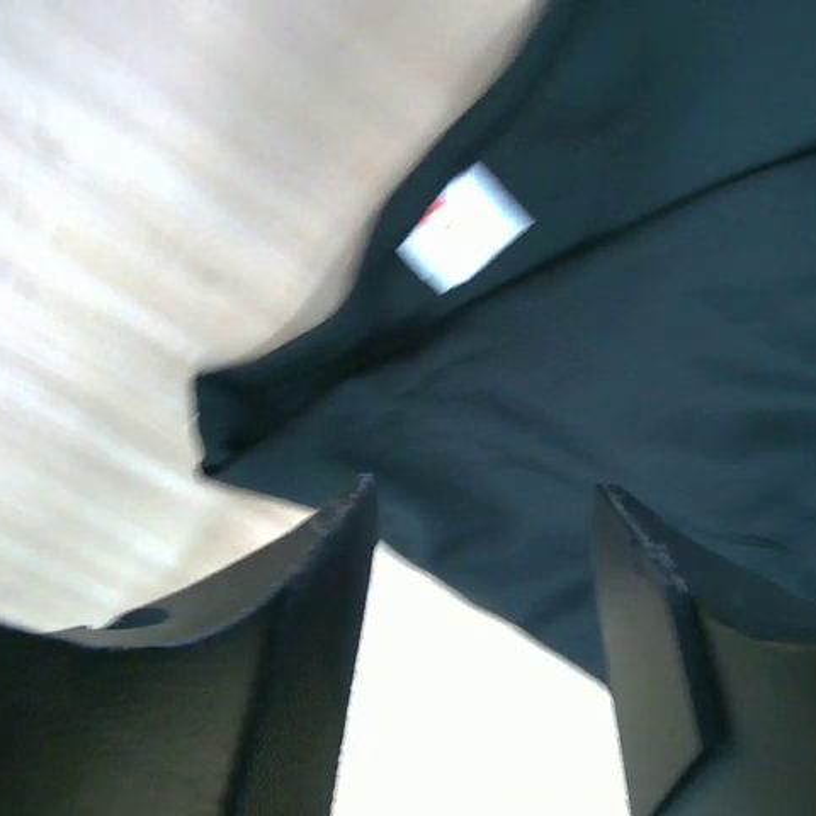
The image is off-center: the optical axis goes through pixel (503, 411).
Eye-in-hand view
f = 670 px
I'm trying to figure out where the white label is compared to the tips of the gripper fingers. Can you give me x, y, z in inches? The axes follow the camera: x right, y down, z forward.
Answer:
(-0.2, -3.2, 2.7)
